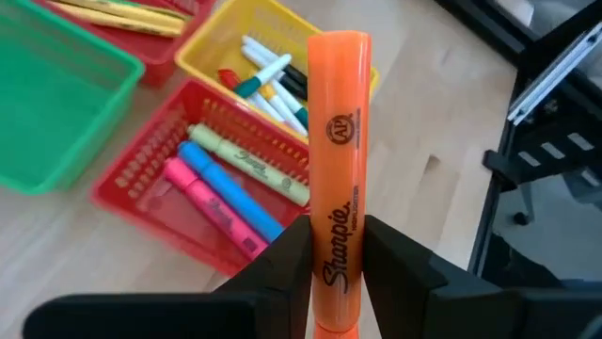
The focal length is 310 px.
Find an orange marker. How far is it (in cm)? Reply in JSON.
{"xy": [340, 50], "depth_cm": 7.4}
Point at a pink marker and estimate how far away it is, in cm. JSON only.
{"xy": [216, 210], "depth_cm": 23.6}
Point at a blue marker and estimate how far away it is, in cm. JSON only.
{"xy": [193, 154], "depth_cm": 24.4}
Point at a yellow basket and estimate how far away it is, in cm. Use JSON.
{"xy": [260, 19], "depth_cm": 29.5}
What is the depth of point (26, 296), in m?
0.200
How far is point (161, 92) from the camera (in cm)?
27.4
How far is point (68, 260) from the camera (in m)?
0.214
